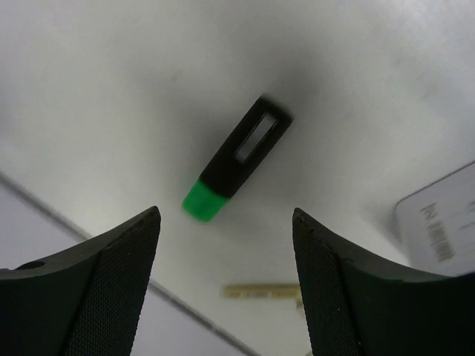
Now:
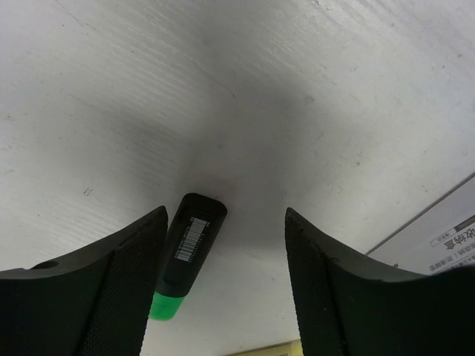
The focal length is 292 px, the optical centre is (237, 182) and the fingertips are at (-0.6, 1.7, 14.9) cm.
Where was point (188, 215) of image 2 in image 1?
[260, 112]
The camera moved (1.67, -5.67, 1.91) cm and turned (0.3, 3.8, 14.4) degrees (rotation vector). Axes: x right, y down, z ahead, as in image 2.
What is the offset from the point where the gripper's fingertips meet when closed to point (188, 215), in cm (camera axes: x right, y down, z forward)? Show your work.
In image 1: (260, 112)
Lens distortion: small
Without the rotation = (260, 112) rotated by (-0.3, -3.8, -14.4) degrees = (223, 113)
Shift in y = 113 - 215 = -102 px
Pixels from centre = 113 - 182 = -69 px
Depth = (focal length * move down - pixels from centre * move ahead) / shift = (292 * (-5.67) - (-69) * 1.91) / (-102) = (-1655.64 - (-131.79)) / (-102) = -1523.85 / (-102) = 14.9 cm
Right of the camera = (x - centre x) * depth / focal length = (188 - 237) * 14.9 / 292 = -2.5 cm
Down from the camera = (y - centre y) * depth / focal length = (215 - 182) * 14.9 / 292 = 1.7 cm
Offset = (right, down, depth) - fingertips = (-2.5, 1.7, 14.9) - (-0.6, 1.7, 14.9) = (-1.9, 0.0, 0.0) cm
Is that point where the fingertips would close? yes
